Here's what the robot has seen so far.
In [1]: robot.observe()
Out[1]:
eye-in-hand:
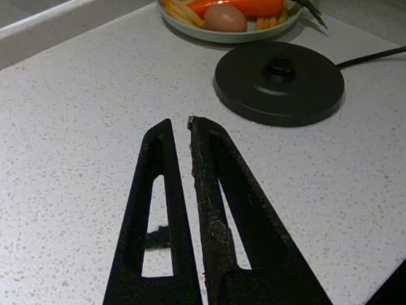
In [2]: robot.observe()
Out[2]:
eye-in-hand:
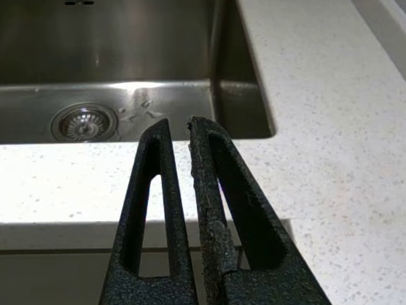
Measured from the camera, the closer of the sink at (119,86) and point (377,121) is point (377,121).
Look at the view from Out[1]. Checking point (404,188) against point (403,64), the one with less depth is point (404,188).
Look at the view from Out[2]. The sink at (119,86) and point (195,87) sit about 6 inches from each other.
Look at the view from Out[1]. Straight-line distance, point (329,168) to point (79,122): 10 inches.
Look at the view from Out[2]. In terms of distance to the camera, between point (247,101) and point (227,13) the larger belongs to point (227,13).
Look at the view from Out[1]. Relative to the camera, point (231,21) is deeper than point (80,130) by 4 inches.
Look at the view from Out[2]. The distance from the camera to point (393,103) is 21 inches.
